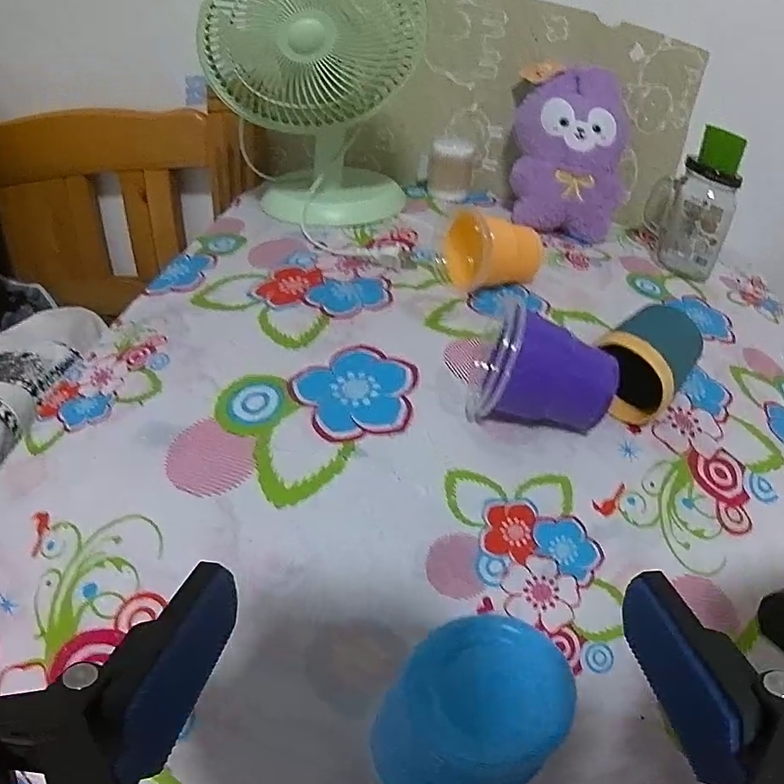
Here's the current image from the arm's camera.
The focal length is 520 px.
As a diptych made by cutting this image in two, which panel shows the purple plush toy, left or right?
Right
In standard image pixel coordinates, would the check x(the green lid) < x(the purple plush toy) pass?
No
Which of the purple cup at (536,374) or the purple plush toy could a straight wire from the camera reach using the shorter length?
The purple cup
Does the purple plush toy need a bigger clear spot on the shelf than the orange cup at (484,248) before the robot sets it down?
Yes
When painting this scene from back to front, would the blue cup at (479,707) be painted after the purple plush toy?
Yes
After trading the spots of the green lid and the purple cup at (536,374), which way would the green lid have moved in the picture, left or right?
Left
